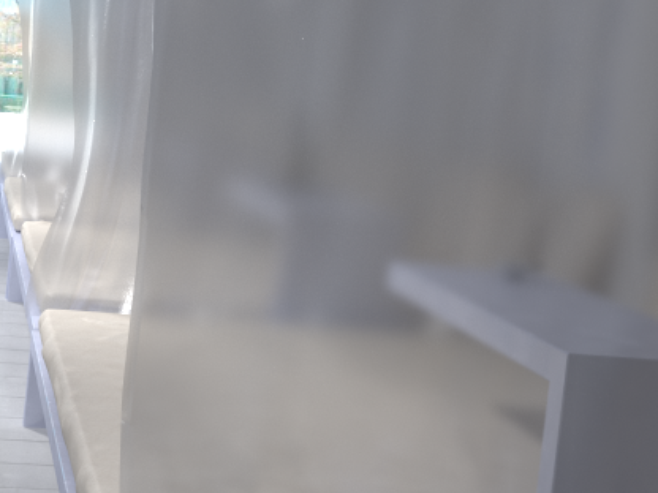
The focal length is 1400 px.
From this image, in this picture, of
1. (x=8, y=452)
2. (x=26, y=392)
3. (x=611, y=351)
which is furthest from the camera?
(x=26, y=392)

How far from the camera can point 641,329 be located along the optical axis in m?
2.48

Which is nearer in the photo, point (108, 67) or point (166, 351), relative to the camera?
point (166, 351)

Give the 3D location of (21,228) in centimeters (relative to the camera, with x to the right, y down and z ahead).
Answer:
(-142, -8, 638)

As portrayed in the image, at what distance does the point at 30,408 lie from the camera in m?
4.42

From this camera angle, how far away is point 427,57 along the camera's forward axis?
2.35 m

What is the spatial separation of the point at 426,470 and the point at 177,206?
0.63 meters

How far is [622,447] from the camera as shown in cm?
252

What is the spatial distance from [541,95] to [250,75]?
1.68ft

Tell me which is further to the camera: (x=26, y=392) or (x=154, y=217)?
(x=26, y=392)

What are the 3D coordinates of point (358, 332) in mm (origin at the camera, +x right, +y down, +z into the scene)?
(47, 141, 2349)

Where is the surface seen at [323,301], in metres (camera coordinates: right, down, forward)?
(-0.01, 0.09, 2.34)

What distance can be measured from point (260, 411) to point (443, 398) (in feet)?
1.06

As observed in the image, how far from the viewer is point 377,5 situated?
2316 millimetres

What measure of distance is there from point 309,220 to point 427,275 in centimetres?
22

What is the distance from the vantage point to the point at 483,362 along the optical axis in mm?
2458

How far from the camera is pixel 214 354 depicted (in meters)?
2.34

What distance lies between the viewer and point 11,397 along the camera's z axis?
4774 millimetres

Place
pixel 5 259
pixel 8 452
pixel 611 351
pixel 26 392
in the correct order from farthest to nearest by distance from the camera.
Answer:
pixel 5 259 → pixel 26 392 → pixel 8 452 → pixel 611 351

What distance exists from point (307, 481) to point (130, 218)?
223 centimetres

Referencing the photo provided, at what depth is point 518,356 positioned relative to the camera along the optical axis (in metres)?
2.48

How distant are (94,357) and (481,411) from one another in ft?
4.89

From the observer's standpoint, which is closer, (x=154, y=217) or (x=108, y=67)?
(x=154, y=217)
